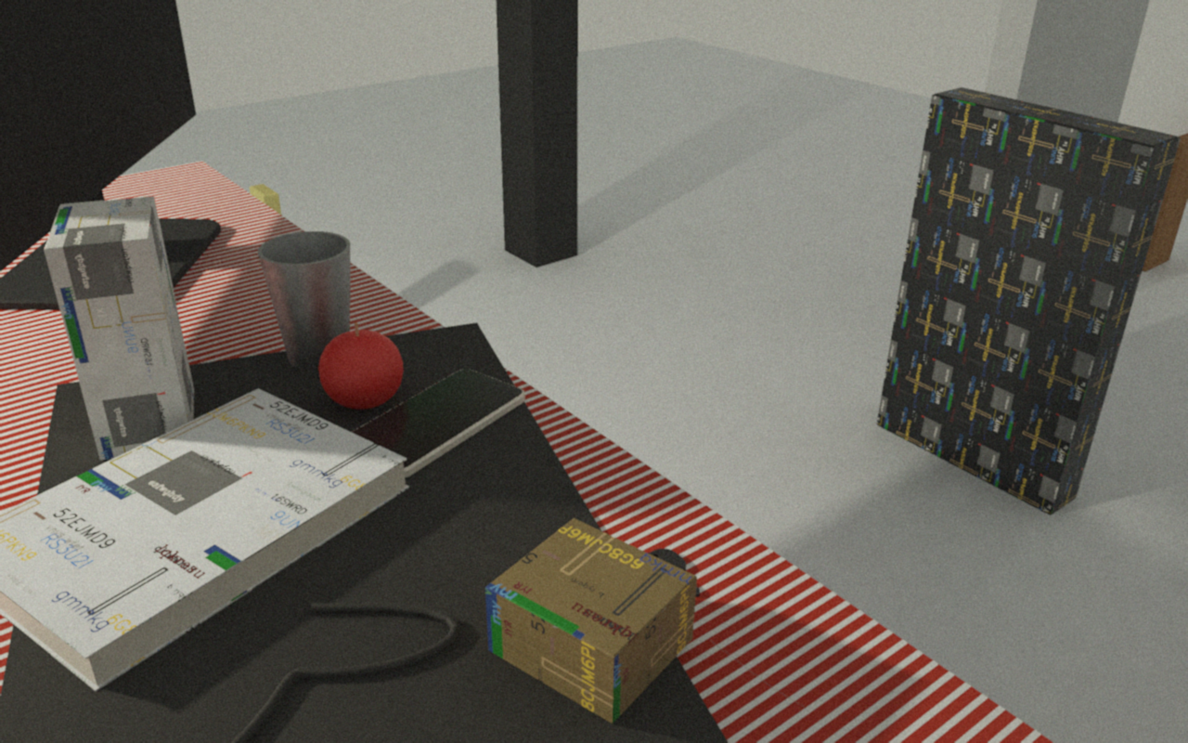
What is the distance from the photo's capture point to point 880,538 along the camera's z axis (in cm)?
210.9

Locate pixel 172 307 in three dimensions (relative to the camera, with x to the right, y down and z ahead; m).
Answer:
(-0.311, -0.047, 0.756)

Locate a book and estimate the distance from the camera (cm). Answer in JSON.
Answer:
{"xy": [182, 529], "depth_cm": 63.0}

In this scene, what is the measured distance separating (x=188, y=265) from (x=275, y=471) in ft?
1.441

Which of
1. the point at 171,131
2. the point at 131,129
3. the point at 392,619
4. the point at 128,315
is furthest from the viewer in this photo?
the point at 171,131

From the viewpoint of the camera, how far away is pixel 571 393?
2.615m

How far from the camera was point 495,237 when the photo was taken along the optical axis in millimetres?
3548

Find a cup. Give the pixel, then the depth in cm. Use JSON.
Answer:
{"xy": [308, 291], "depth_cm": 81.5}

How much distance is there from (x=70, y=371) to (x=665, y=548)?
0.536m

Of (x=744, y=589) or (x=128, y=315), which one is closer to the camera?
(x=744, y=589)

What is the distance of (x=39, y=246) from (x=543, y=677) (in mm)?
809

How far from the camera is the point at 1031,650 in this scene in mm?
1832

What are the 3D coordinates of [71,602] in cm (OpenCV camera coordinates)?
(-29.1, 12.9, 57.2)

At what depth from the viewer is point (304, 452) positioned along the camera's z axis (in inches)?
27.79

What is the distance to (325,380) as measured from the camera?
0.779 meters

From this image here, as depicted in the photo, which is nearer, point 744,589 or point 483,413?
point 744,589

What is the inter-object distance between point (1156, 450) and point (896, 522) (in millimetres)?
741

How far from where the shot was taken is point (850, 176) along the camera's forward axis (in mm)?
4163

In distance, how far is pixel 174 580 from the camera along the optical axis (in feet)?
1.932
